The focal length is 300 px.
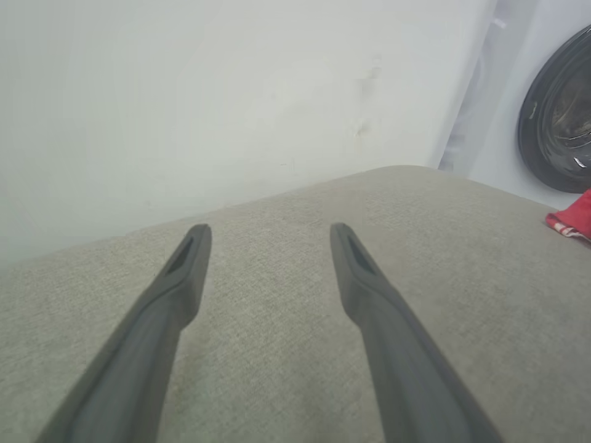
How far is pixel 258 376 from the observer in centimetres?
14.6

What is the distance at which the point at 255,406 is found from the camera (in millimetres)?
134

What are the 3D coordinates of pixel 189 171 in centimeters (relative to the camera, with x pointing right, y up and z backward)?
(-15.6, 7.4, -43.5)

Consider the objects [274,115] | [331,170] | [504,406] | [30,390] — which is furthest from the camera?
[331,170]

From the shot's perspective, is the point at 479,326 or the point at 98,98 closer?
the point at 479,326

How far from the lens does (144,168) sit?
38.8 centimetres

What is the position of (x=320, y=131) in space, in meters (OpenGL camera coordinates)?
(0.046, 0.170, -0.564)

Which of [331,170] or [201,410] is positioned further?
[331,170]

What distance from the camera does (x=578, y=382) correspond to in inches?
6.63

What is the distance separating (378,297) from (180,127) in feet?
1.311

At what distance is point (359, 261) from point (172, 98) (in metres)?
0.383

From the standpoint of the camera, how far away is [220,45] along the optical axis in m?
0.389

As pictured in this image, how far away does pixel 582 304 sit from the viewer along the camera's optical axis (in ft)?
0.772

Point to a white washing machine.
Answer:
(585, 104)

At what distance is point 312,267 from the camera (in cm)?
23.0

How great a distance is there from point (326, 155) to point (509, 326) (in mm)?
460

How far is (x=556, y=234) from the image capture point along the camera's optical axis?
35.4 cm

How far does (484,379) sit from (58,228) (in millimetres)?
431
